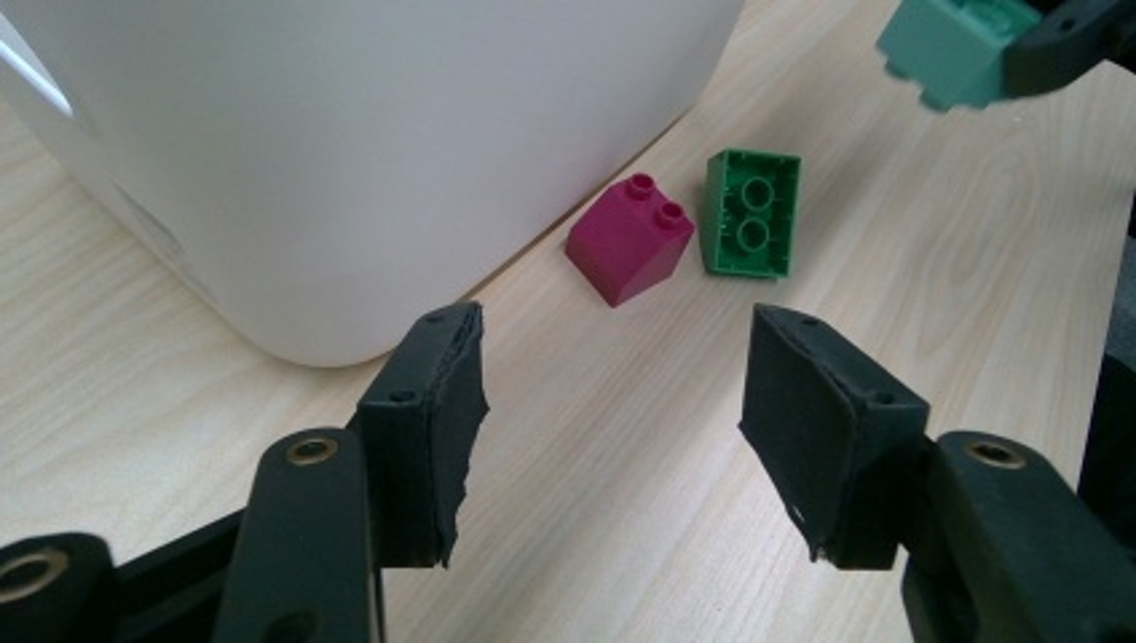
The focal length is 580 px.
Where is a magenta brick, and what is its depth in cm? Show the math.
Location: (630, 242)
Edge pixels: (591, 278), (668, 200)
Size in the image = sqrt((668 - 591)**2 + (278 - 200)**2) = 110 px
True size ~ 4.0 cm
Depth = focal length * true size / size in the image = 580 * 4.0 / 110 = 21.1 cm
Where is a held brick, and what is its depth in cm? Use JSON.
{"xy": [955, 44], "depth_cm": 15.1}
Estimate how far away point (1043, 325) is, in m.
0.250
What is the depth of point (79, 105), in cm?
10.6
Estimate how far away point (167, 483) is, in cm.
16.3
